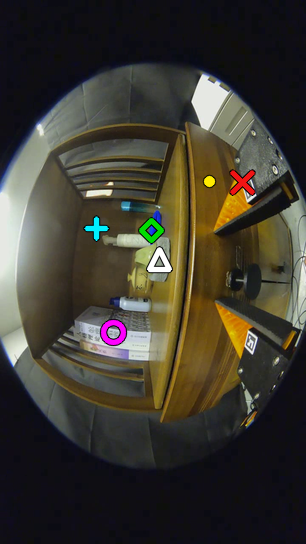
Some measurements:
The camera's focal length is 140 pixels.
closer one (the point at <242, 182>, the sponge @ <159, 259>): the point at <242, 182>
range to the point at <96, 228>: 48.6 centimetres
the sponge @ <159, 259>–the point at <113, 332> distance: 25.2 centimetres
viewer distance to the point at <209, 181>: 14.3 centimetres
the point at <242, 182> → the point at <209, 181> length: 9.7 centimetres
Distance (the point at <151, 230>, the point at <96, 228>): 27.8 centimetres
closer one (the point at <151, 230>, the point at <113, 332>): the point at <113, 332>
